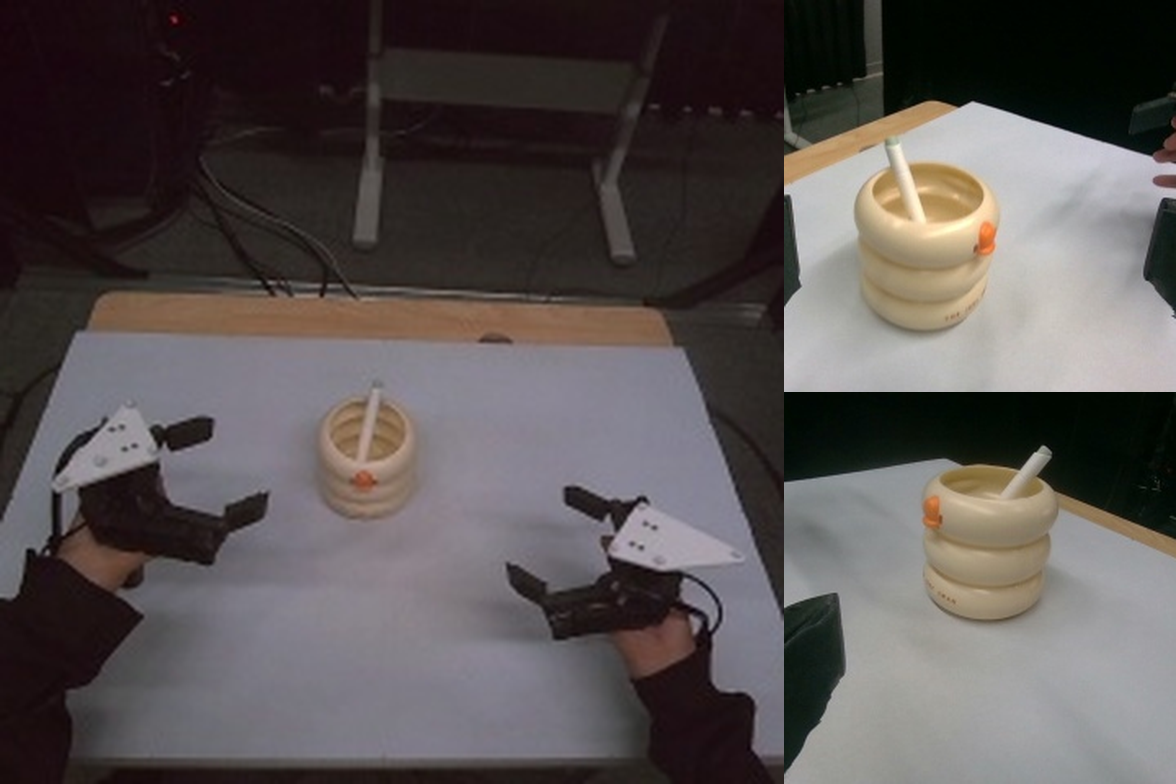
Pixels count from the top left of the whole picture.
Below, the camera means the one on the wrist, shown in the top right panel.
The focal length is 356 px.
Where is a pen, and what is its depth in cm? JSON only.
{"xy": [904, 180], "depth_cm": 22.9}
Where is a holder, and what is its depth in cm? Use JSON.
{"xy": [927, 245], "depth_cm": 21.8}
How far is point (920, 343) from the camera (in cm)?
26.1
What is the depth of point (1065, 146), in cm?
55.1
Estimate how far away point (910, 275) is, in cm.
23.3
